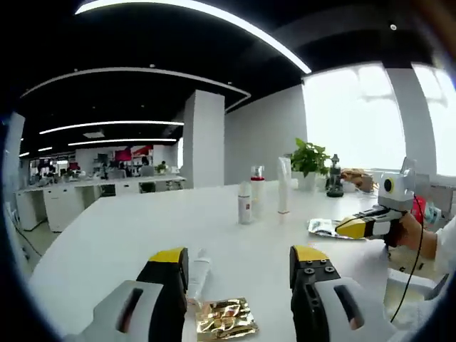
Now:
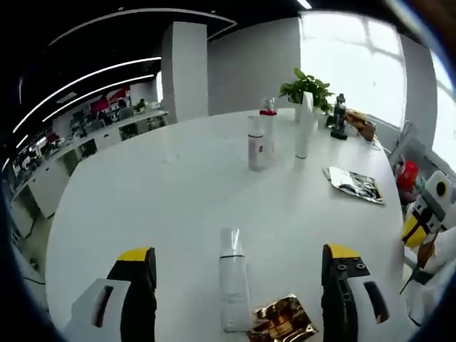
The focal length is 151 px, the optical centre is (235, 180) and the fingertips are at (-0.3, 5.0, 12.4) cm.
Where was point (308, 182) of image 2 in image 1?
[288, 231]
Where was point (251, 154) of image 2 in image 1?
[240, 211]
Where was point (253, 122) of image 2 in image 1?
[242, 184]
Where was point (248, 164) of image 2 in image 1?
[238, 220]
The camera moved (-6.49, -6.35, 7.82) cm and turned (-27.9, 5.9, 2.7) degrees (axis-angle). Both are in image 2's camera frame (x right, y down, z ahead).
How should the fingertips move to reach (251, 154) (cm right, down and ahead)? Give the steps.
In image 1: (240, 211)
Lens distortion: small
With the camera's turn undone = (240, 211) rotated by (27.9, -5.9, -2.7) degrees = (224, 136)
Parallax in x = 224 - 251 = -27 px
Pixels from centre = 224 - 235 = -11 px
Depth = (focal length * move right - pixels from centre * move ahead) / parallax = (151 * (-6.49) - (-11) * 7.82) / (-27) = (-979.99 - (-86.02)) / (-27) = -893.97 / (-27) = 33.1 cm
Right of the camera ≈ 3.7 cm
Down from the camera ≈ -5.7 cm
From the fingertips = (right, down, depth) - fingertips = (3.7, -5.7, 33.1) - (-0.3, 5.0, 12.4) = (4.0, -10.7, 20.7) cm
Between the fingers? no
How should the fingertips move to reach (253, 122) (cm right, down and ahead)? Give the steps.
In image 1: (242, 184)
Lens distortion: small
With the camera's turn undone = (242, 184) rotated by (27.9, -5.9, -2.7) degrees = (224, 105)
Parallax in x = 224 - 253 = -29 px
Pixels from centre = 224 - 235 = -11 px
Depth = (focal length * move right - pixels from centre * move ahead) / parallax = (151 * (-6.49) - (-11) * 7.82) / (-29) = (-979.99 - (-86.02)) / (-29) = -893.97 / (-29) = 30.8 cm
Right of the camera ≈ 3.9 cm
Down from the camera ≈ -12.5 cm
From the fingertips = (right, down, depth) - fingertips = (3.9, -12.5, 30.8) - (-0.3, 5.0, 12.4) = (4.2, -17.5, 18.4) cm
Between the fingers? no
